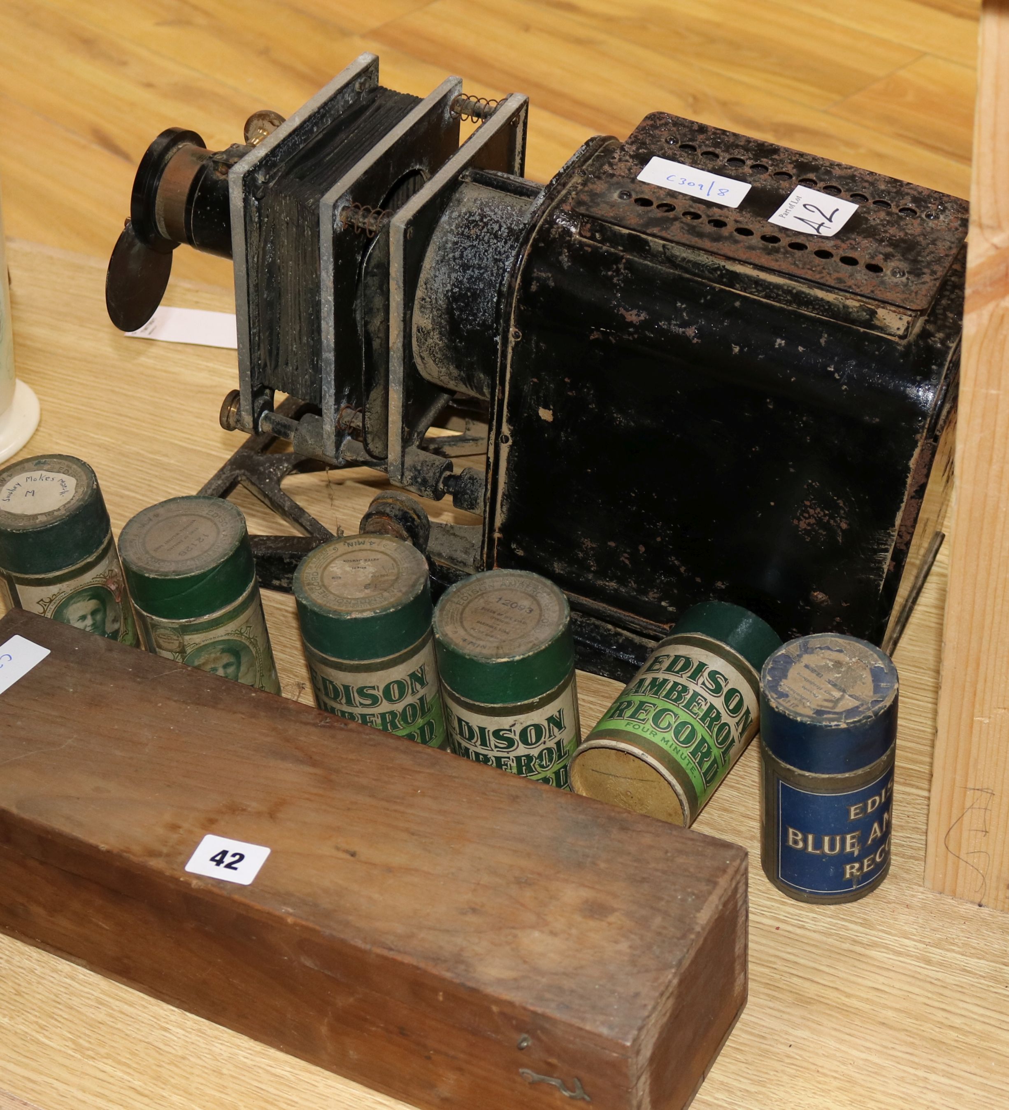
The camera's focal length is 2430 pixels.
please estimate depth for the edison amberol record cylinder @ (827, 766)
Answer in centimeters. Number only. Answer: 113.4
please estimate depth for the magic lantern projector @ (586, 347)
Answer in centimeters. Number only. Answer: 118.3
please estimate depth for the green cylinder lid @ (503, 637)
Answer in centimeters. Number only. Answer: 117.2
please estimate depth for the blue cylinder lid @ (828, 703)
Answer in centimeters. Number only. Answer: 112.6
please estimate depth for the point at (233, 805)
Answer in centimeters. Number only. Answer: 112.5
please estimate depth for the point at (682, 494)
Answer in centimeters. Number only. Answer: 120.8
